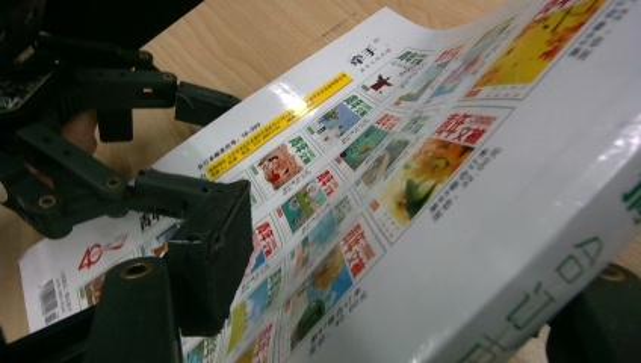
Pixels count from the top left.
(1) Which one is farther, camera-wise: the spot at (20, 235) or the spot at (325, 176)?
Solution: The spot at (20, 235)
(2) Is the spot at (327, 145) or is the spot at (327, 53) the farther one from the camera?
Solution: The spot at (327, 53)
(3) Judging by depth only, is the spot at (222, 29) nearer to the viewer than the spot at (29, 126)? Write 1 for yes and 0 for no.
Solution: 0
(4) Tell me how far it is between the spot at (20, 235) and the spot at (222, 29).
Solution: 218 mm
